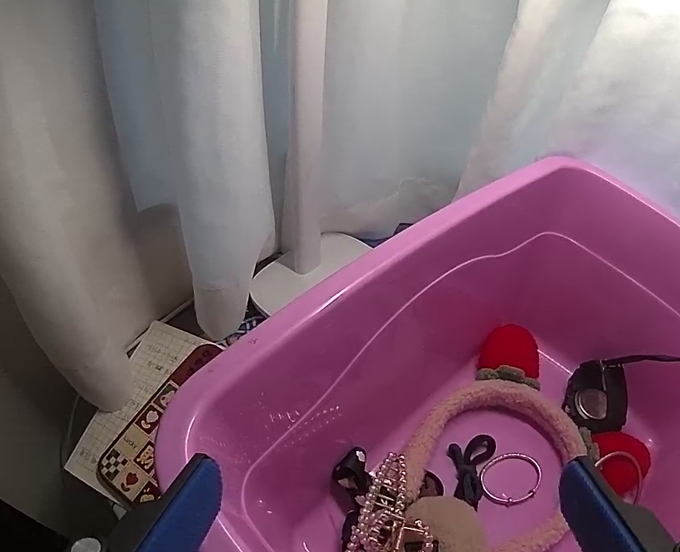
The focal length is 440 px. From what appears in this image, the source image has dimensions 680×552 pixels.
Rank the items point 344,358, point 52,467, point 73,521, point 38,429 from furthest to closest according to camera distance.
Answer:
point 73,521 → point 52,467 → point 38,429 → point 344,358

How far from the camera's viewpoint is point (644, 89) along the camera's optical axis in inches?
9.15

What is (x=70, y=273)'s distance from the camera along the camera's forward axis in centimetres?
26.9

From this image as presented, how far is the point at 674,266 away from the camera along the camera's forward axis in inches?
10.57

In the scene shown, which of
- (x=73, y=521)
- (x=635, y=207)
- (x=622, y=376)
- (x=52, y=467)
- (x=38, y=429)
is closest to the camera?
(x=635, y=207)

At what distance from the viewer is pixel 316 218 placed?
1.365ft

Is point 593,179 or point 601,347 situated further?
point 601,347

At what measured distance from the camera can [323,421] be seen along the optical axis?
0.239 meters

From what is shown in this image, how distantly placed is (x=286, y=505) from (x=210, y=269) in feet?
0.640

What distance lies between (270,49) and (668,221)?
328 mm

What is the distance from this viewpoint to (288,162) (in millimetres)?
370

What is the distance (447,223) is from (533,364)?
0.656ft

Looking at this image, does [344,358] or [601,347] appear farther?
[601,347]

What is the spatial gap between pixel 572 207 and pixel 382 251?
0.646 ft

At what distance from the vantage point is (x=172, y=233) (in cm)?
39.8

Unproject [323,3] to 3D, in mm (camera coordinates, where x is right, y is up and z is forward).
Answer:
(-18, 198, 275)

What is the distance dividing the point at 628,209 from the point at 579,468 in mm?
275

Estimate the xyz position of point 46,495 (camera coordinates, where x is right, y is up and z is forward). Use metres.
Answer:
(-0.384, -0.253, 0.411)

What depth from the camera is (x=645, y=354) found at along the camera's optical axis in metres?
0.302

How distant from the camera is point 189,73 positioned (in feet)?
0.776

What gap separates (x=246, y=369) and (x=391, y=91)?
11.16 inches

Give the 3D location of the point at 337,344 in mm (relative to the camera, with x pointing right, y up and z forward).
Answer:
(-1, -34, 213)

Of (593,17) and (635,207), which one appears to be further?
(635,207)
